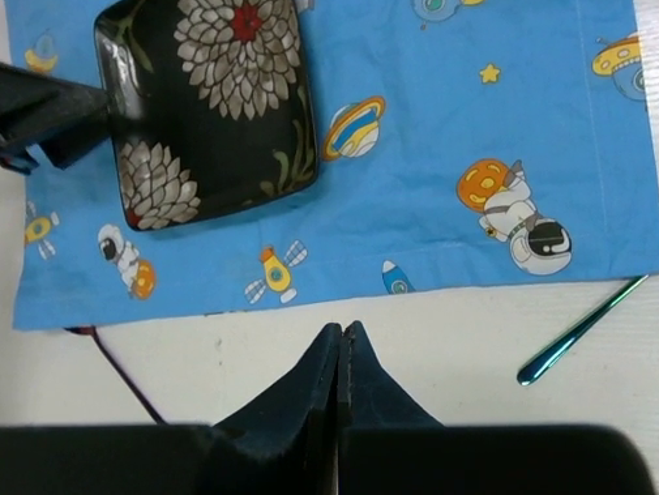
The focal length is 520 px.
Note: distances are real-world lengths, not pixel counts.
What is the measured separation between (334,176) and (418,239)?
3.04 inches

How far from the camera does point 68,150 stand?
462 mm

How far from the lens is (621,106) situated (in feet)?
0.934

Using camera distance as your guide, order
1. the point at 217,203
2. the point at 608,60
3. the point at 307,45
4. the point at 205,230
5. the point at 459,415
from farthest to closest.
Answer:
the point at 205,230 → the point at 217,203 → the point at 307,45 → the point at 459,415 → the point at 608,60

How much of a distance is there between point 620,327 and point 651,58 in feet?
0.502

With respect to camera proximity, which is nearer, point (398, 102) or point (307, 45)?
point (398, 102)

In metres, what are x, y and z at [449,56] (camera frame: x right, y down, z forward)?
(0.077, -0.122, 0.330)

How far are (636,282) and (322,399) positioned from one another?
10.39 inches

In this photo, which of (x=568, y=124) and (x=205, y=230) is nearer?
(x=568, y=124)

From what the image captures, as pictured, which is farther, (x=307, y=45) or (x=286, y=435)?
(x=307, y=45)

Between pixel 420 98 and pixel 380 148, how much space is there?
42 millimetres

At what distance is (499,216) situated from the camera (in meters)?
0.316

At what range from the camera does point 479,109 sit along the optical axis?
323 millimetres

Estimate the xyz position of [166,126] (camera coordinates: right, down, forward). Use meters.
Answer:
(-0.135, -0.101, 0.441)

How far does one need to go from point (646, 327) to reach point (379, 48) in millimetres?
244

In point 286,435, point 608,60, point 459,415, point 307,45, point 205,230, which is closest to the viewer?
point 286,435

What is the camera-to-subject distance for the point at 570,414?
0.304 m

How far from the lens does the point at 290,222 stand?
15.53 inches

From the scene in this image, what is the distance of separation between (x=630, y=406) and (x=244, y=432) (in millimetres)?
294

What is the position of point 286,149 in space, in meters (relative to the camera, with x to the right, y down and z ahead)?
(-0.031, -0.071, 0.381)

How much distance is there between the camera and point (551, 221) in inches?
11.91

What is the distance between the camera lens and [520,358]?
318mm

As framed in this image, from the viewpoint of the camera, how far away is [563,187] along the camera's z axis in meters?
0.300
